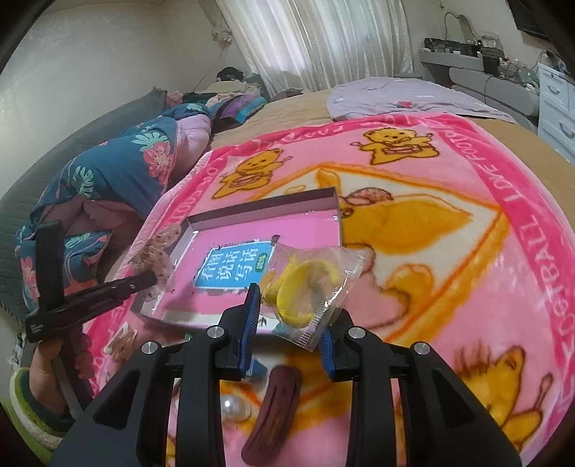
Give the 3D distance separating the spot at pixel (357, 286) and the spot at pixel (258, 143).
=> 0.589 meters
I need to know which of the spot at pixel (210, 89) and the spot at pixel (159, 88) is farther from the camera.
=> the spot at pixel (210, 89)
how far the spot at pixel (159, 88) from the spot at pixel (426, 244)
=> 2.531 meters
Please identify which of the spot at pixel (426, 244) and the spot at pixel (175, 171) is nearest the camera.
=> the spot at pixel (426, 244)
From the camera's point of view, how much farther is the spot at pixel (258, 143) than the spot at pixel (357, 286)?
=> 0.433 meters
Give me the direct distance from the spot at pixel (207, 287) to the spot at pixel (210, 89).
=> 2.388 meters
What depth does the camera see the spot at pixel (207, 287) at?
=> 0.303 meters
